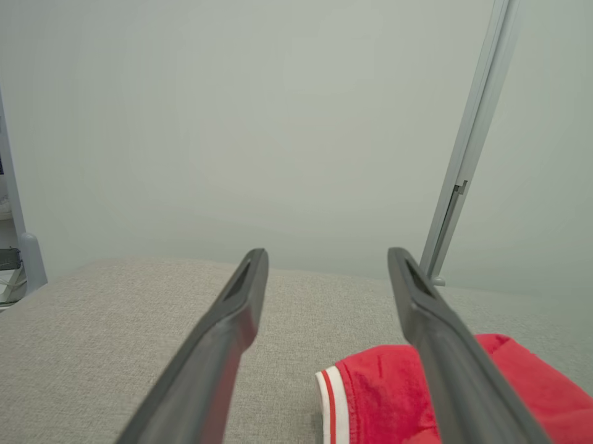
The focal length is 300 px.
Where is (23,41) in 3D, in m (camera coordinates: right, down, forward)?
(-0.513, -0.341, 0.593)

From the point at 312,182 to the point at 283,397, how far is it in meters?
0.487

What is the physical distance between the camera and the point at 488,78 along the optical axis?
23.05 inches

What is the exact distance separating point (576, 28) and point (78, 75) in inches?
39.41

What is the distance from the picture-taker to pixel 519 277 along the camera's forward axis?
0.734 metres

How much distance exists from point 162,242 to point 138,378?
51.7 centimetres

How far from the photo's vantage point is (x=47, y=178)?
69.1 cm

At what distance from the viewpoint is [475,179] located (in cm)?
65.9

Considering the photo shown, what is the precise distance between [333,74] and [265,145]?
0.654 feet

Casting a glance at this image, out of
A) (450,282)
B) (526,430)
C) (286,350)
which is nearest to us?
(526,430)

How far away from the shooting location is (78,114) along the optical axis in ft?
2.100

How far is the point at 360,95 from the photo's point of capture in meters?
0.607

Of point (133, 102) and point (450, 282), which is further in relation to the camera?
point (450, 282)

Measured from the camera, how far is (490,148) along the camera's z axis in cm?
63.3

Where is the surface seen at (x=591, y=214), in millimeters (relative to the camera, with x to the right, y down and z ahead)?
(731, -17, 655)

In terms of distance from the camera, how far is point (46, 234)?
74.1 centimetres

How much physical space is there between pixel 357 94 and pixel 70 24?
0.553 m

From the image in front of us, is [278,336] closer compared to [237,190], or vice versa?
[278,336]

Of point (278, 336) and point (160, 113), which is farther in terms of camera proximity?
point (160, 113)

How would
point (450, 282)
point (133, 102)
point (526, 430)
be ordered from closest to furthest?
1. point (526, 430)
2. point (133, 102)
3. point (450, 282)

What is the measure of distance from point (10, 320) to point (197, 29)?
533 millimetres

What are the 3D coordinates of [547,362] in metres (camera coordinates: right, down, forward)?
(0.273, 0.155, 0.296)

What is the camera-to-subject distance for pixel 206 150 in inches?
25.88
